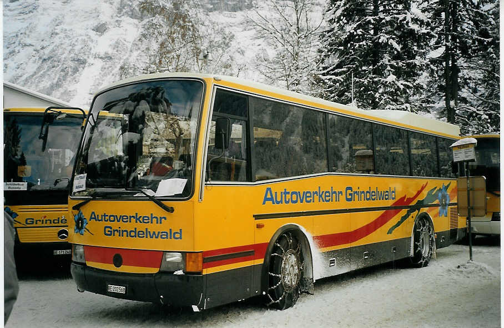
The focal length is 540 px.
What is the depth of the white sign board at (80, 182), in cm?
649.6
